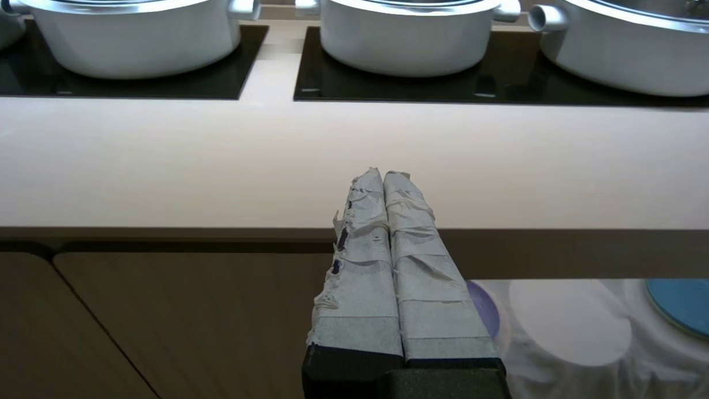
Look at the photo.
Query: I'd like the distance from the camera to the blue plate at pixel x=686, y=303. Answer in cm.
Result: 81.0 cm.
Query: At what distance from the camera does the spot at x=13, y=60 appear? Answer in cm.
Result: 66.7 cm.
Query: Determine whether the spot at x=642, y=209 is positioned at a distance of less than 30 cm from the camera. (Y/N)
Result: N.
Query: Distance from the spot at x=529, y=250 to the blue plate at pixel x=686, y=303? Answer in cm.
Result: 68.1 cm.
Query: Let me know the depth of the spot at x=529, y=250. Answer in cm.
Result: 41.1 cm.
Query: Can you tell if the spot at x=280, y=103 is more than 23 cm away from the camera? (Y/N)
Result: Y.
